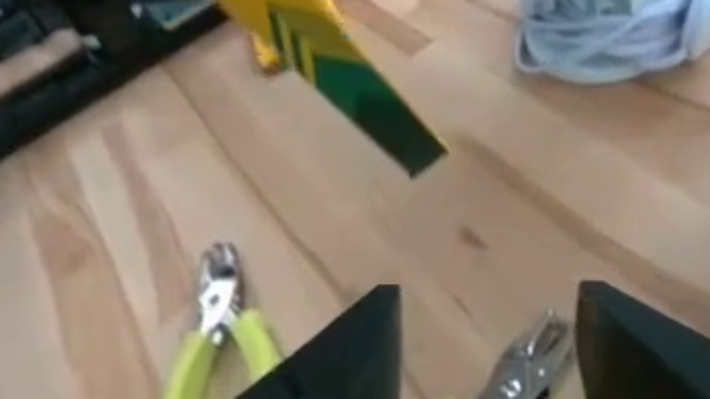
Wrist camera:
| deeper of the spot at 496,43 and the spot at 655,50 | the spot at 496,43 |
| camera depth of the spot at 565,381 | 27.8 cm |
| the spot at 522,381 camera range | 27.3 cm |
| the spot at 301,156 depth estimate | 45.3 cm |
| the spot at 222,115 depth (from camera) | 52.3 cm |
